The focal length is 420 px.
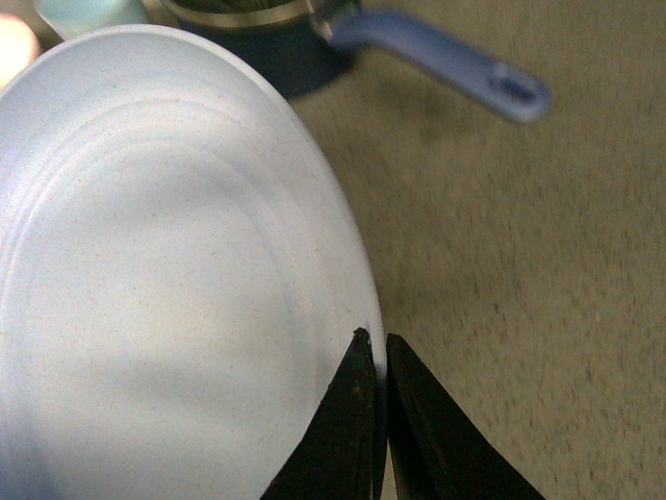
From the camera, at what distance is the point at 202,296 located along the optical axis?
13.5cm

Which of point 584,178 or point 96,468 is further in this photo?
point 584,178

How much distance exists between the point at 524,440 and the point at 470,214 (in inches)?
5.91

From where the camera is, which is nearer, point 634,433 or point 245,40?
point 634,433

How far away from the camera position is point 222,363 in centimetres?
13.0

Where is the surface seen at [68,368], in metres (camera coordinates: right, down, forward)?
(-0.102, 0.044, 0.158)

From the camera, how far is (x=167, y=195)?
5.78 inches

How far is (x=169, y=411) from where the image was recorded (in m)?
0.137

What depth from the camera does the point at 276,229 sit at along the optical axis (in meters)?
0.126

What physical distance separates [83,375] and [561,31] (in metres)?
0.435

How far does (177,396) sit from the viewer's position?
0.136 m

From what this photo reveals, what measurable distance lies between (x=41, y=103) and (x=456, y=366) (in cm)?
24.7

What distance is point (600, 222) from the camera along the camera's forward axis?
0.935 feet

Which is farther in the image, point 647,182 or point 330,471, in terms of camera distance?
point 647,182

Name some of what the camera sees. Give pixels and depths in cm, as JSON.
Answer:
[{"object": "speckled tabletop", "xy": [520, 313], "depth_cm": 26.4}, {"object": "light blue plate", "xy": [168, 259], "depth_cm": 14.2}, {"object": "dark pot", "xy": [271, 35], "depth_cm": 28.9}]

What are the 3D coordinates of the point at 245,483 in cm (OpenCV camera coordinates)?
(-2.6, 6.8, 12.2)

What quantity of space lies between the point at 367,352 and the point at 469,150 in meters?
0.273

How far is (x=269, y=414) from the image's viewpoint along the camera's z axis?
122 millimetres
